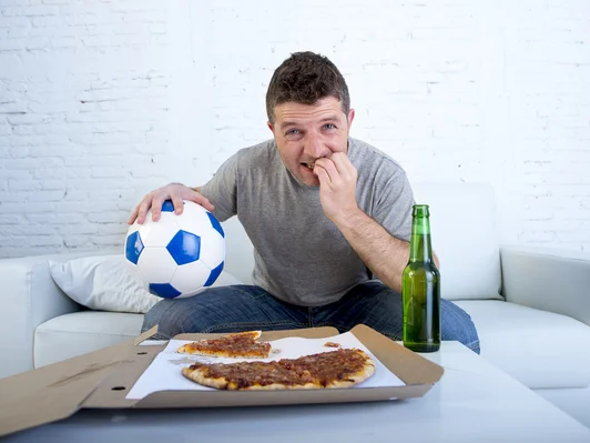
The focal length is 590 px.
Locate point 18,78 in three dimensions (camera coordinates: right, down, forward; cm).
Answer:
(-139, -72, 300)

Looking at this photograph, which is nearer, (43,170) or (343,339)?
(343,339)

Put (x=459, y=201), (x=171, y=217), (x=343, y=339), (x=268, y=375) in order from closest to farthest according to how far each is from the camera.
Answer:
1. (x=268, y=375)
2. (x=343, y=339)
3. (x=171, y=217)
4. (x=459, y=201)

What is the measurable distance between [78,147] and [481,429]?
8.83ft

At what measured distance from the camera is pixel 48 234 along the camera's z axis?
3038 mm

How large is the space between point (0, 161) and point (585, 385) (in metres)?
2.81

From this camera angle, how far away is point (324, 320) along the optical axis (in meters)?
1.88

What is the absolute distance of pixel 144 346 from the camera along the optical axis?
3.81 feet

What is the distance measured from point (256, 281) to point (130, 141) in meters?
1.29

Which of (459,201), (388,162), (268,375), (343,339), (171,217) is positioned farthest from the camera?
(459,201)

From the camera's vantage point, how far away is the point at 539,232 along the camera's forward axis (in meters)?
2.99

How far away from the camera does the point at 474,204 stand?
2586 millimetres

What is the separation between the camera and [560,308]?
2.10 m

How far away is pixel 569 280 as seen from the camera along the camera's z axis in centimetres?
204

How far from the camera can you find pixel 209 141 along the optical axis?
9.73 ft

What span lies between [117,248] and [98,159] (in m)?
0.46

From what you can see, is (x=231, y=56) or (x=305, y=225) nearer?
(x=305, y=225)

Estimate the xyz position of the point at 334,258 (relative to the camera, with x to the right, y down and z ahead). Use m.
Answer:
(0.13, 0.12, 1.93)

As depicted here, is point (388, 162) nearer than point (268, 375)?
No

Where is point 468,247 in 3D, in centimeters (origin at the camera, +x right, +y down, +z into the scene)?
(75, 11, 252)

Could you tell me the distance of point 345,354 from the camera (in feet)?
3.38

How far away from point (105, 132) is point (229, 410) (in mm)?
2424

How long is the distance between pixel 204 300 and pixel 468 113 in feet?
6.06
